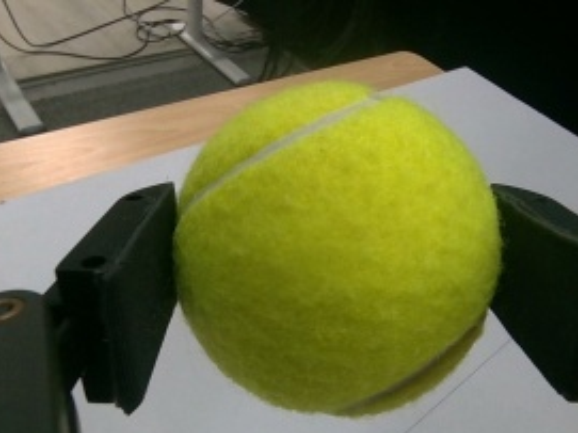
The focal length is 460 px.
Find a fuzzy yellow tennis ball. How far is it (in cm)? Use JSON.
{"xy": [340, 239], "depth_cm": 7.8}
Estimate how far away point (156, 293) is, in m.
0.093
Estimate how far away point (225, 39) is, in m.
2.126
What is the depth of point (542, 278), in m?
0.090
